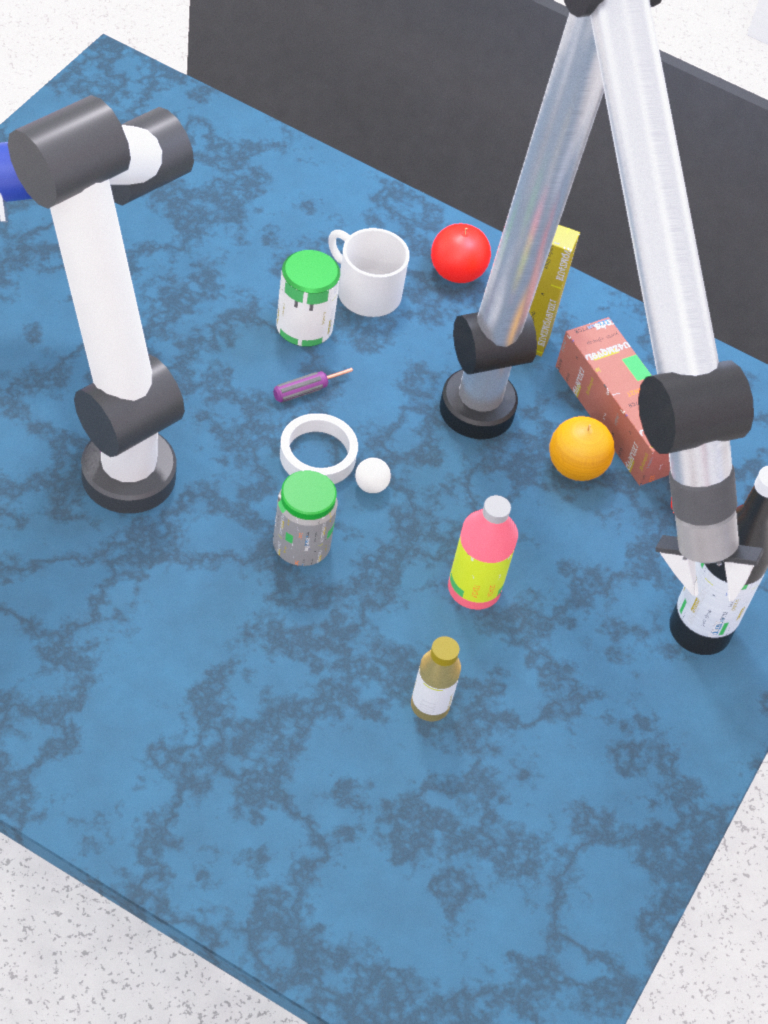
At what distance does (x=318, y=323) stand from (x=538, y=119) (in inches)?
20.54

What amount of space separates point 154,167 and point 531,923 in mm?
957

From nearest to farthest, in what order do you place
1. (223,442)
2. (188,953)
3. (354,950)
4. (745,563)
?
(745,563), (354,950), (223,442), (188,953)

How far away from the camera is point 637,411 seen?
2279 mm

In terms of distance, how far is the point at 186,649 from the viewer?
6.839 ft

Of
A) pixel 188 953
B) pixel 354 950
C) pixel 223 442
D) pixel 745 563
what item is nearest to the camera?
pixel 745 563

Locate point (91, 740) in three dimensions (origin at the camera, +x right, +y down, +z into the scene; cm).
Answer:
(-32.0, 25.0, 200.3)

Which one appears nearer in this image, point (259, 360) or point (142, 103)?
point (259, 360)

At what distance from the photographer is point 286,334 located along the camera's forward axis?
236.1cm

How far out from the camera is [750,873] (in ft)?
9.080

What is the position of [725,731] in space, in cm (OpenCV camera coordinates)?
(39.3, 25.3, 210.5)

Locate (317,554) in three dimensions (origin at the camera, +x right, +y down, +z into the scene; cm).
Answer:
(-7.8, 5.0, 215.3)

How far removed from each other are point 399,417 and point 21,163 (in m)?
0.633

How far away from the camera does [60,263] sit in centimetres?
240.7

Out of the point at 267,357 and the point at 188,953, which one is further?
the point at 188,953

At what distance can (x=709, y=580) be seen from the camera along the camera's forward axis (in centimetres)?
205.7

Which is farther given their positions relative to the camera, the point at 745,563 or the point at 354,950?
the point at 354,950

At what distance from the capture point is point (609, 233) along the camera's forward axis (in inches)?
109.51

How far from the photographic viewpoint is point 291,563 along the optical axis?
2163 millimetres

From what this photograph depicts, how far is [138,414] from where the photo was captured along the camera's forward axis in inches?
81.33

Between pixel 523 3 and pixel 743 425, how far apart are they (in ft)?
3.643

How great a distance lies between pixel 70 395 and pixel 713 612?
83.2 centimetres

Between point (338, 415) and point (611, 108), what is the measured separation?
70.6 cm
